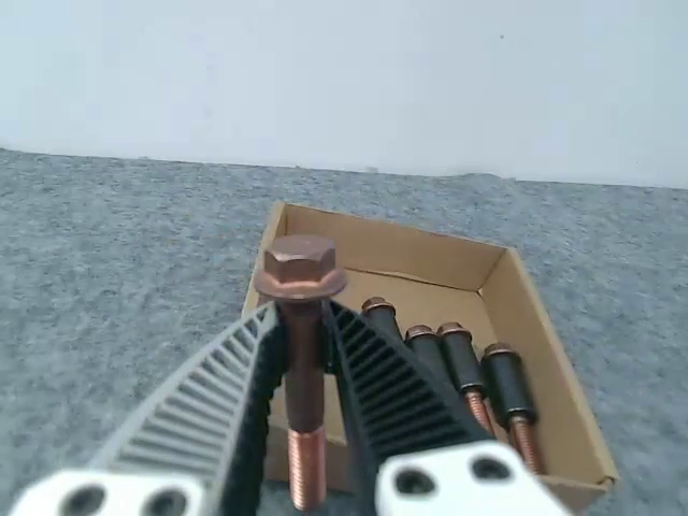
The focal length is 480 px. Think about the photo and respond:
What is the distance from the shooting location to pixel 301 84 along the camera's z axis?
1.405 feet

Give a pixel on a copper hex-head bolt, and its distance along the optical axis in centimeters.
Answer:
[301,271], 11.4 centimeters

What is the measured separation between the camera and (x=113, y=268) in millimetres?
342

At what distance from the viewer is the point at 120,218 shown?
0.400 metres

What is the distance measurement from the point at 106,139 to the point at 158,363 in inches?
9.53

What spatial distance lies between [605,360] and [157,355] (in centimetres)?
30.0

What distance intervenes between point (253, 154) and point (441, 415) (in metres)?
0.401

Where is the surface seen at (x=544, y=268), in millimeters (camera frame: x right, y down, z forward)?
(186, 8, 451)

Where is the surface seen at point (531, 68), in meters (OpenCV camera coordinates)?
(0.178, -0.181, 0.461)

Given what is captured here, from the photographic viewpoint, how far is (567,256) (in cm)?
48.0

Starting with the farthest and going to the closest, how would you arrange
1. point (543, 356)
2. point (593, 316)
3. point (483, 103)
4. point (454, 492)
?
1. point (483, 103)
2. point (593, 316)
3. point (543, 356)
4. point (454, 492)

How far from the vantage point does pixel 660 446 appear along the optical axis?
0.903 feet

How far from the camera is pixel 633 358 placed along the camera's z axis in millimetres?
353

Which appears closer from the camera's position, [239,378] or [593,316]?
[239,378]

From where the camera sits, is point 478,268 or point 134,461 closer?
point 134,461

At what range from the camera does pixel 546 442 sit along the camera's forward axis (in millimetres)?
240

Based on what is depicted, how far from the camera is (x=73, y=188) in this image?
42.9cm

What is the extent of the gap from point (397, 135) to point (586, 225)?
0.258 meters
